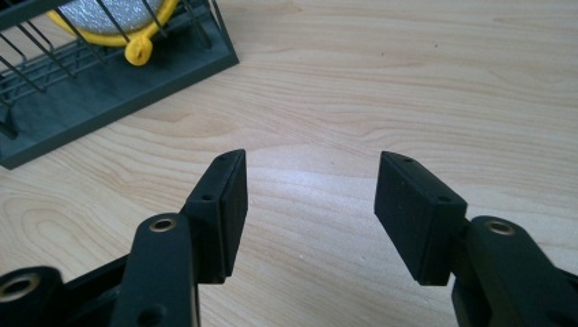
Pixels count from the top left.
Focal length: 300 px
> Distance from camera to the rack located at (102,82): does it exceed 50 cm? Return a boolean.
False
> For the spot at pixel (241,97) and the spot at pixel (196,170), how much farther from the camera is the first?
3.4 cm.
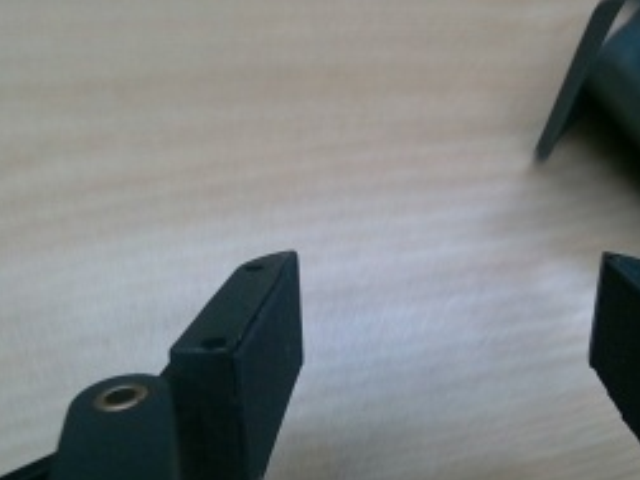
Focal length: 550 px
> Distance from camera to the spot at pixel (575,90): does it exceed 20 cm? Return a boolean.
False
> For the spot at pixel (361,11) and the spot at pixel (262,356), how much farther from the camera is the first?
12.6 cm.
